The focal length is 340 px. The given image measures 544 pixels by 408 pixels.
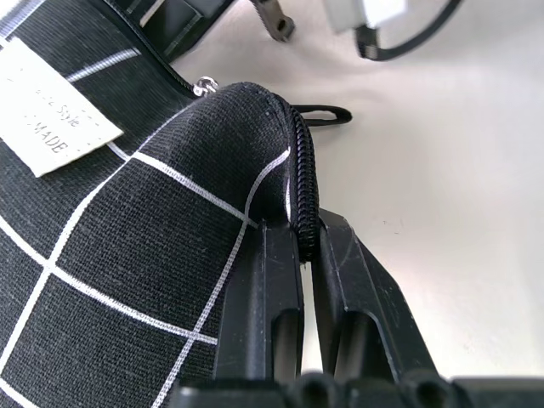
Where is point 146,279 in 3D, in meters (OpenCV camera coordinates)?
(-0.031, 0.018, 0.083)

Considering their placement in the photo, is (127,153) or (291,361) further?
(127,153)

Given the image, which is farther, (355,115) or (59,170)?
(355,115)

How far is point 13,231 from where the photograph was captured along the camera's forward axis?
0.09m

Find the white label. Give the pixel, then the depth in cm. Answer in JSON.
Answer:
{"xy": [52, 107], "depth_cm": 10.2}

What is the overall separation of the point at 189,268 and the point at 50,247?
0.121ft

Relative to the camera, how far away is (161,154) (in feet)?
0.29

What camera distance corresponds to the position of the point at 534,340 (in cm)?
14.0

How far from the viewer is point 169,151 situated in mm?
87

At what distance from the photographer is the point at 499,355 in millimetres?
141

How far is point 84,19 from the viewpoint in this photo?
115 millimetres

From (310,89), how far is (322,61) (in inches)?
0.82

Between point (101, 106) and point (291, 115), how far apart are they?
0.199ft

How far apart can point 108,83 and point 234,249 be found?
71mm

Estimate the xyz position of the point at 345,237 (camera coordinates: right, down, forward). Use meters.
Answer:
(0.017, 0.008, 0.078)

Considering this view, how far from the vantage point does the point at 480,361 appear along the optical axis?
0.14 m

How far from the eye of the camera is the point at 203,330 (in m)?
0.08
